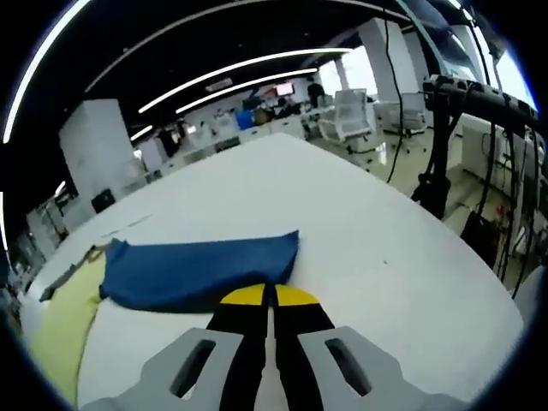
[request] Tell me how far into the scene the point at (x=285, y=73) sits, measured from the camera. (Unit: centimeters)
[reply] Its depth is about 530.9 cm.
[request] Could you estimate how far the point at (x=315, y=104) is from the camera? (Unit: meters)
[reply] 3.630 m, roughly.
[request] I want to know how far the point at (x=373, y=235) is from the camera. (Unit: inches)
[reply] Somewhere near 6.0 in.
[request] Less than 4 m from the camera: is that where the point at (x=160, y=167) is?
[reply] yes
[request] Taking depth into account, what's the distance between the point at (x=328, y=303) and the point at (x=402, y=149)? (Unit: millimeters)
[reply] It's about 3092 mm.
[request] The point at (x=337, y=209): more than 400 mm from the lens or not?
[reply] no
